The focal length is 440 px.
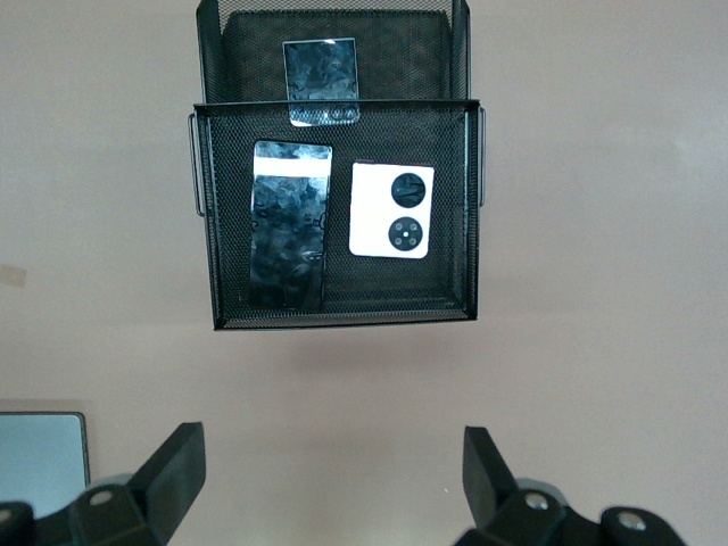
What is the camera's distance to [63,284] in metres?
0.538

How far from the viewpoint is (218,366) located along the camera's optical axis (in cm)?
56.6

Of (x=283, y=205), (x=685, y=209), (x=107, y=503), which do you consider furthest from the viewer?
(x=685, y=209)

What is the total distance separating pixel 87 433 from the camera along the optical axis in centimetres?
57.1

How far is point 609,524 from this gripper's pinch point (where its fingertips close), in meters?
0.094

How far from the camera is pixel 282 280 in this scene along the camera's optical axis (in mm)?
424

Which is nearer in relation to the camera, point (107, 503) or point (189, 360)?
point (107, 503)

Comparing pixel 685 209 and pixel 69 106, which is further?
pixel 685 209

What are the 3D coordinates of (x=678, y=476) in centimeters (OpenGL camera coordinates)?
(45.2, -29.2, -63.3)

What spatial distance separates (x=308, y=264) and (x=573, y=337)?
1.264 feet

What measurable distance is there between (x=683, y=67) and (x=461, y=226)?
1.228 ft

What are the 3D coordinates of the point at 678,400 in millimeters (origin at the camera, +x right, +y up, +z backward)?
(439, -178, -614)

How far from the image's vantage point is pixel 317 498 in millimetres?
604

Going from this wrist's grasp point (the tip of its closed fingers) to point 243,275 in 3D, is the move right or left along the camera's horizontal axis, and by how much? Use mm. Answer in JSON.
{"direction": "left", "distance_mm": 110}

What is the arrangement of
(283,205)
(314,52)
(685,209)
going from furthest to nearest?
(685,209)
(314,52)
(283,205)

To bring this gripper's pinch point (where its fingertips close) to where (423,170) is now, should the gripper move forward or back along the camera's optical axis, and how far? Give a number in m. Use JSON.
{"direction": "forward", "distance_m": 0.237}

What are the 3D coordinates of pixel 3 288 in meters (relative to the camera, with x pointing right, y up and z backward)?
(-0.445, -0.017, -0.534)

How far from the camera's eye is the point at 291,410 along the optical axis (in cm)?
58.2

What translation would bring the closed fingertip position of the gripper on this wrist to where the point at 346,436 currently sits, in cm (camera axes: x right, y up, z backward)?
(-1.7, -15.8, -42.8)

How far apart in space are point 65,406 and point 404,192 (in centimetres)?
51.5

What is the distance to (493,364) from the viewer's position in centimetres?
58.9

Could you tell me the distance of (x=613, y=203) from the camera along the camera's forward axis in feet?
1.851

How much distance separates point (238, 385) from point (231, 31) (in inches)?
16.89

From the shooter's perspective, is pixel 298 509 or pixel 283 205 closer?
pixel 283 205

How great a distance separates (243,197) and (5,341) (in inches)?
15.47

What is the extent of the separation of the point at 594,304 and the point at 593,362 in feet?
0.267

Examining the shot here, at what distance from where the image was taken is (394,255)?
41.6 centimetres
